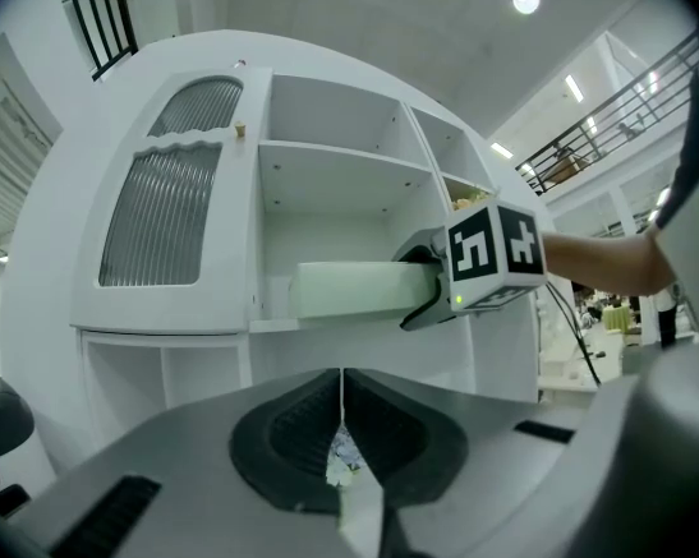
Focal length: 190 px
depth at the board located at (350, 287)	21 centimetres.
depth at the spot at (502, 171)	116 centimetres.
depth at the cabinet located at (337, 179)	41 centimetres.
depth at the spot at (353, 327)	52 centimetres.
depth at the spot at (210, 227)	22 centimetres.
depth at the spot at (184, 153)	22 centimetres.
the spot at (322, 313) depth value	19 centimetres.
